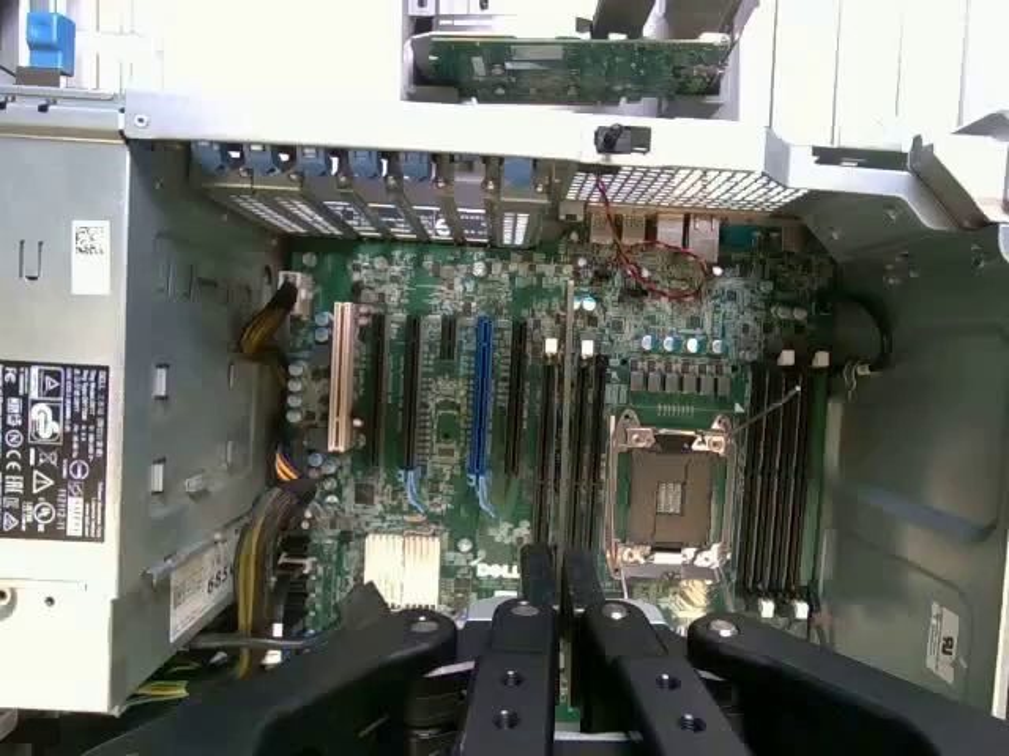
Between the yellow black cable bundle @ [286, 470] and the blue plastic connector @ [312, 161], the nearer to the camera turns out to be the blue plastic connector.
